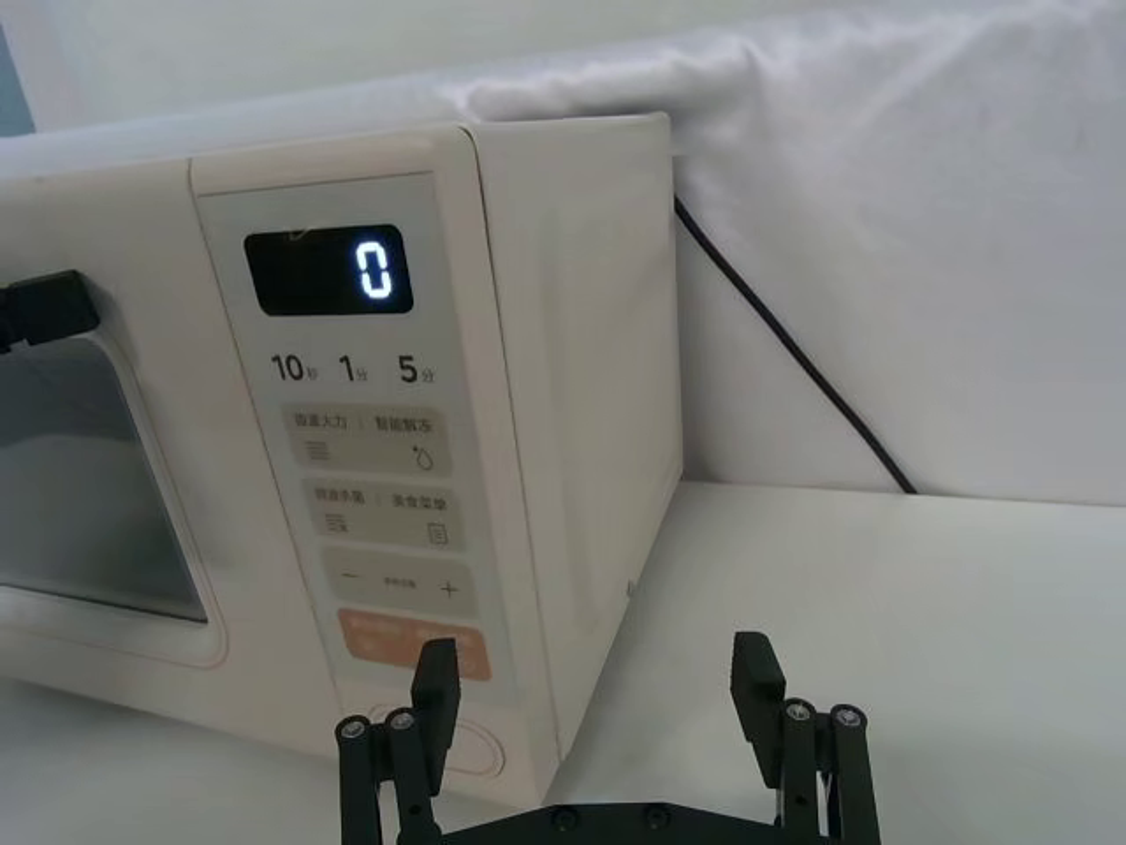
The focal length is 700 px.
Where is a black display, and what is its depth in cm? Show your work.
Location: (314, 271)
Opposite edges: (327, 229), (330, 313)
Size in the image = sqrt((330 - 327)**2 + (313 - 229)**2) = 84 px
Real size ~ 2.3 cm
Distance from the camera = focal length * real size / size in the image = 700 * 2.3 / 84 = 19.2 cm
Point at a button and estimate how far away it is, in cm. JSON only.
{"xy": [424, 585], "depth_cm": 22.8}
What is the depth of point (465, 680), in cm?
24.1
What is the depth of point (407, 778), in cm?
14.2
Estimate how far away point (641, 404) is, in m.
0.37
